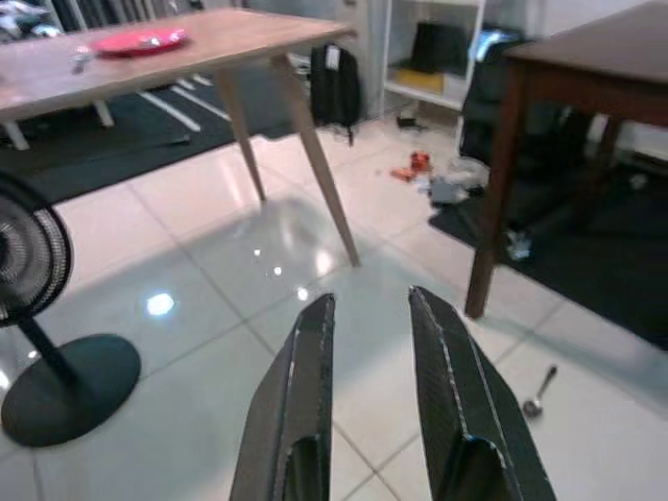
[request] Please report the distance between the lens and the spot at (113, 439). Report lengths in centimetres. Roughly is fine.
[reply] 88
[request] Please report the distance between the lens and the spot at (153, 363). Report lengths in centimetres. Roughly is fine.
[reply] 103
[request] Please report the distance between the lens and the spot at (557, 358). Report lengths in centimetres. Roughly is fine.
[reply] 97
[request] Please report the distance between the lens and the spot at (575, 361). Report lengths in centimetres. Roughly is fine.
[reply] 96
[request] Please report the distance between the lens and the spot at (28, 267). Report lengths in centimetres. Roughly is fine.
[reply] 81
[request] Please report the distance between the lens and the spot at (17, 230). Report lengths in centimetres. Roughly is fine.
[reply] 80
